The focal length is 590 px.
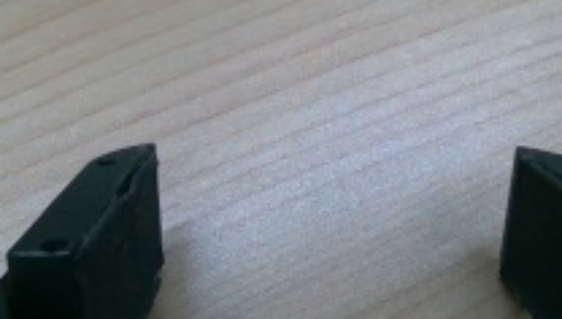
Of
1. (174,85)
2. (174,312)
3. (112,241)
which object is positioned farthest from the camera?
(174,85)

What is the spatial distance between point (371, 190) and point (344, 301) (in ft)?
0.07

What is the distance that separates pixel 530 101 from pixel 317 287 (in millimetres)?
61

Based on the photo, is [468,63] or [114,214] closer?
[114,214]

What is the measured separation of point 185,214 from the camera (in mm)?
110

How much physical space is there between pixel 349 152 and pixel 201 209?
0.103 ft

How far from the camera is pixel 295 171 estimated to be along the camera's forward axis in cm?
11.5

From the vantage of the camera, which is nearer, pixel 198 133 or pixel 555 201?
pixel 555 201

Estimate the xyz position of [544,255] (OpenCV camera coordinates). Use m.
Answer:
(0.037, 0.013, 0.082)

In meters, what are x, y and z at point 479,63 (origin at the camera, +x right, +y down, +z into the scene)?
(0.043, -0.021, 0.128)

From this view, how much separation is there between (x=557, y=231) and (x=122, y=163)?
6.1 centimetres

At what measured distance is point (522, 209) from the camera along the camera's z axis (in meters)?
0.09

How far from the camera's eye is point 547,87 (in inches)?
4.90

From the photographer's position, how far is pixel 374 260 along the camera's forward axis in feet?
0.34

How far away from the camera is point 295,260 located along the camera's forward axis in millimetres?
105

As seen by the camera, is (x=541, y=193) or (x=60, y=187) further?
(x=60, y=187)

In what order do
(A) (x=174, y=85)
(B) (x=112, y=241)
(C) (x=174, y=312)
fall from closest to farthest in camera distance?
1. (B) (x=112, y=241)
2. (C) (x=174, y=312)
3. (A) (x=174, y=85)

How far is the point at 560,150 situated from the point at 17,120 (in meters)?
0.11

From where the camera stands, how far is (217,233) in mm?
108

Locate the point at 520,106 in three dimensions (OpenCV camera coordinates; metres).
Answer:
(0.050, -0.011, 0.122)

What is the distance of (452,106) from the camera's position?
122 mm

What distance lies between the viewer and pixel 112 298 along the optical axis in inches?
2.74

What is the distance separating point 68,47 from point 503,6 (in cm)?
10.0
